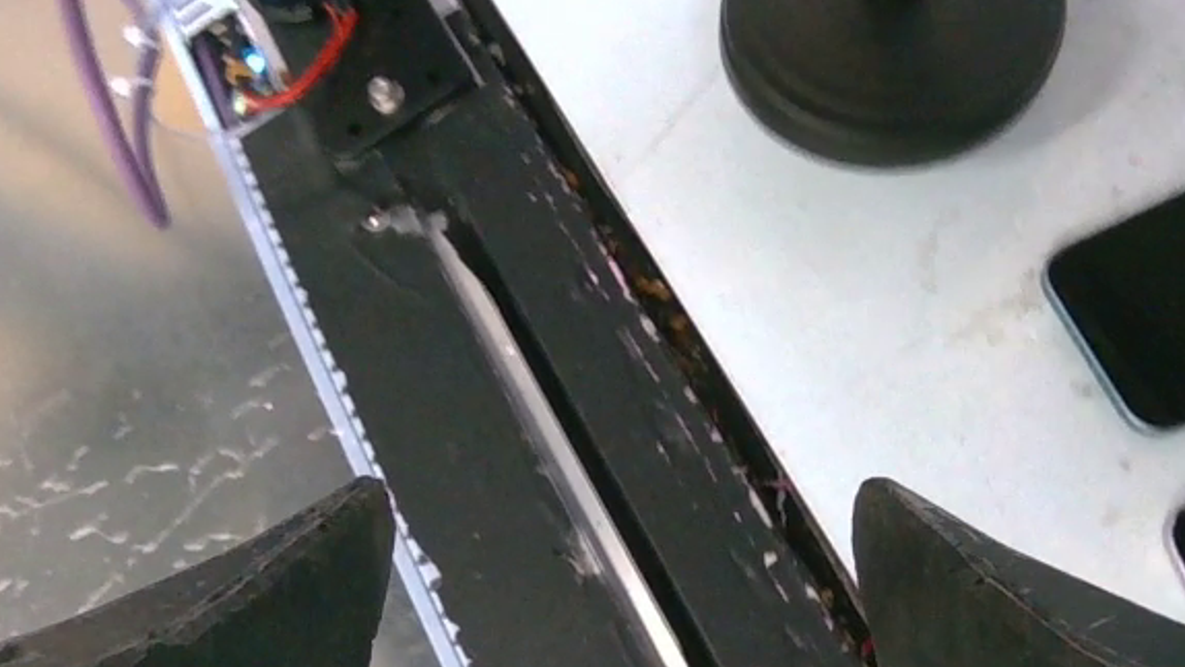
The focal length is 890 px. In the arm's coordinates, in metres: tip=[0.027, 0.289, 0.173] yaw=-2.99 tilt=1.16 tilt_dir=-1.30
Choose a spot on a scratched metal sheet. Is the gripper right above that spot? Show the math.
Scratched metal sheet: pixel (27, 389)
Spot straight below the gripper: (752, 562)
Error right in the picture ≈ -0.318 m
Error up in the picture ≈ 0.082 m
Picture right, in the arm's axes = (cos(yaw), sin(yaw)) = (cos(-2.99), sin(-2.99)) = (-0.989, -0.151)
Picture up, in the arm's axes = (-sin(yaw), cos(yaw)) = (0.151, -0.989)
Move = error right × picture right + error up × picture up = -0.318 × (-0.989, -0.151) + 0.082 × (0.151, -0.989) = (0.327, -0.033) m
Goal = tip + move = (0.027, 0.289) + (0.327, -0.033) = (0.354, 0.256) m
Distance to move = √(0.327² + (-0.033)²) = 0.329 m
Lined up (within 0.02 m)? 0.329 ≥ 0.02, so no
